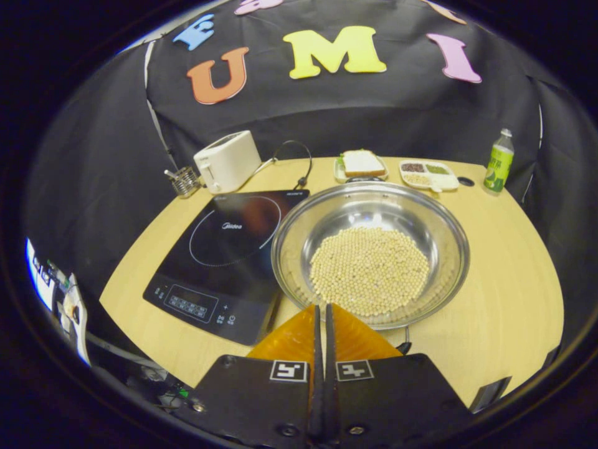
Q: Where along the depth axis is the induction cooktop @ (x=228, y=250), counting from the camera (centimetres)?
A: 33.0
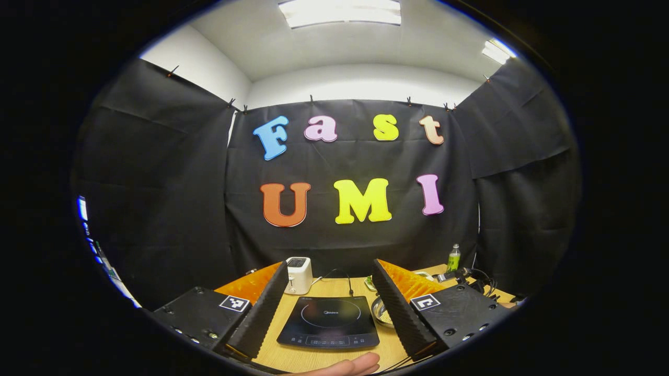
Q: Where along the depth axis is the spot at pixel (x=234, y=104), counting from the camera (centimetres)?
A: 114.8
